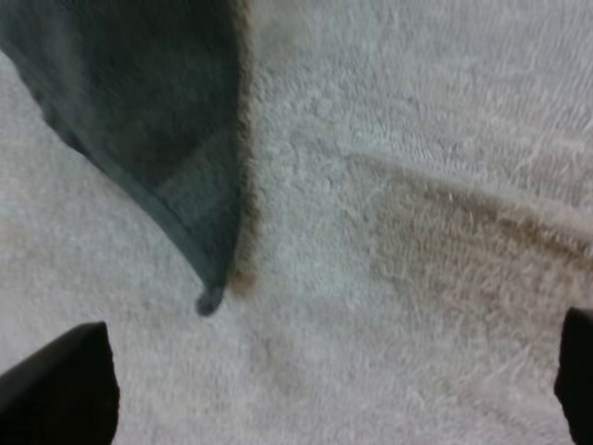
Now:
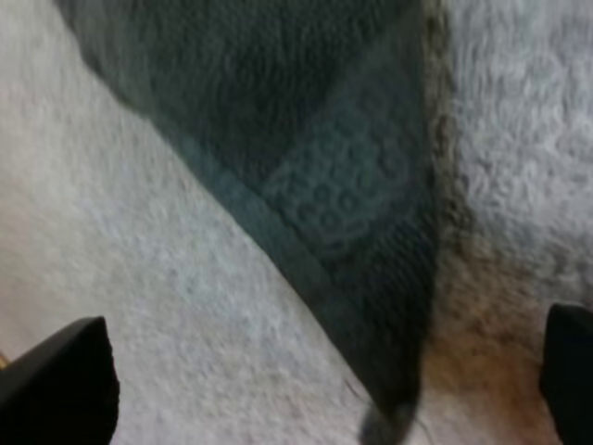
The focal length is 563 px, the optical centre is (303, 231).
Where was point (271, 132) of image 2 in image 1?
[160, 165]
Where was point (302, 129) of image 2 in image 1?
[177, 165]
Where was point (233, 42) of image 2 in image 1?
[142, 119]
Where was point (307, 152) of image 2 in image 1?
[179, 176]
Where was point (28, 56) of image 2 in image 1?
out of view
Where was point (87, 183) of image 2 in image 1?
[19, 189]
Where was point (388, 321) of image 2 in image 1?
[214, 257]
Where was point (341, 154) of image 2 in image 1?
[195, 177]
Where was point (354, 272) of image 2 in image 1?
[199, 233]
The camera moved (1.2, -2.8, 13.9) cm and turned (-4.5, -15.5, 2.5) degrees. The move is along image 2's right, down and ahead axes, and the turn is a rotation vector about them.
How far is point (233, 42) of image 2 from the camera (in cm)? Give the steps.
Match in image 1: (142, 119)
Lens distortion: small
Corrected for the turn = (142, 119) rotated by (4.5, 15.5, -2.5) degrees = (292, 81)
Shift in x = 292 - 233 = 59 px
Pixels from centre = 292 - 303 = -11 px
Depth = (focal length * move right - pixels from centre * move ahead) / shift = (563 * 1.2 - (-11) * 13.9) / 59 = (675.6 - (-152.9)) / 59 = 828.5 / 59 = 14.0 cm
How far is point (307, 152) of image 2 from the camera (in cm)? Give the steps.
Match in image 1: (179, 176)
Lens distortion: small
Corrected for the turn = (179, 176) rotated by (4.5, 15.5, -2.5) degrees = (330, 135)
Shift in x = 330 - 307 = 23 px
Pixels from centre = 330 - 303 = 27 px
Depth = (focal length * move right - pixels from centre * move ahead) / shift = (563 * 1.2 - 27 * 13.9) / 23 = (675.6 - 375.3) / 23 = 300.3 / 23 = 13.1 cm
